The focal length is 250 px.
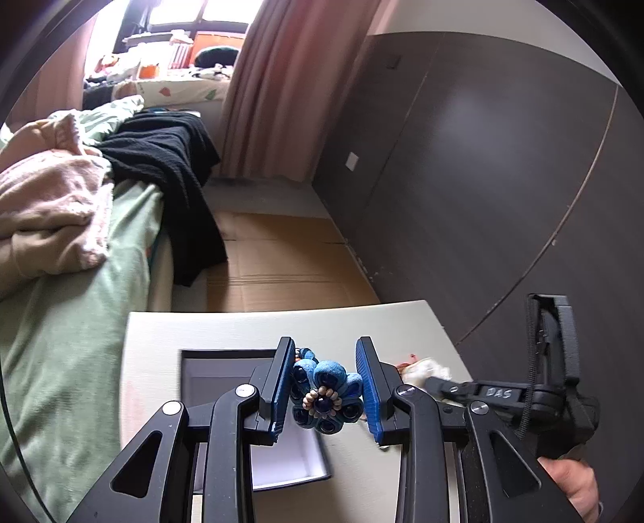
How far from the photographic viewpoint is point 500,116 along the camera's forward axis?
469 millimetres

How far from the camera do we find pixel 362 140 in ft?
3.656

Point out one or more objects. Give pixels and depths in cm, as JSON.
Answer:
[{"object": "open dark box", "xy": [226, 358], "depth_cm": 18.8}, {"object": "dark wardrobe wall", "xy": [483, 181], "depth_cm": 57.4}, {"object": "blue fabric flower ornament", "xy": [325, 398], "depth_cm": 8.7}]

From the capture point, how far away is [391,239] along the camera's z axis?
3.158 ft

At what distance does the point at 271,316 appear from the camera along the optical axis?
0.289 metres

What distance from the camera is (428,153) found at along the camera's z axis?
0.754m

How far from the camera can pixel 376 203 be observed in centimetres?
104.0

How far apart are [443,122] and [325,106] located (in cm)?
79.4

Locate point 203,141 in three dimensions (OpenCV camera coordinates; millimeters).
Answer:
(-500, -578, 826)

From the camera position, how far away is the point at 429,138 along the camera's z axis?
73.8cm

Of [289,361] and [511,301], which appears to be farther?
[511,301]

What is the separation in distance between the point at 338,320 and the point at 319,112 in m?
1.351

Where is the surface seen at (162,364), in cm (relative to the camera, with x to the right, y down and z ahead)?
(-16.1, 8.4, 19.9)

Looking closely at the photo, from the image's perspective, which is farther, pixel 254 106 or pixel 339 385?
pixel 254 106

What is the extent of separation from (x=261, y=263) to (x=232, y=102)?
2.977 ft

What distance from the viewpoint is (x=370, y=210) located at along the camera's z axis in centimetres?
108.5

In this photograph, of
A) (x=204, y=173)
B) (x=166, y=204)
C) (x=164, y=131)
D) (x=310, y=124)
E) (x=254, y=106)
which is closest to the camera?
(x=166, y=204)

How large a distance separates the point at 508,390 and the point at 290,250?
1028mm
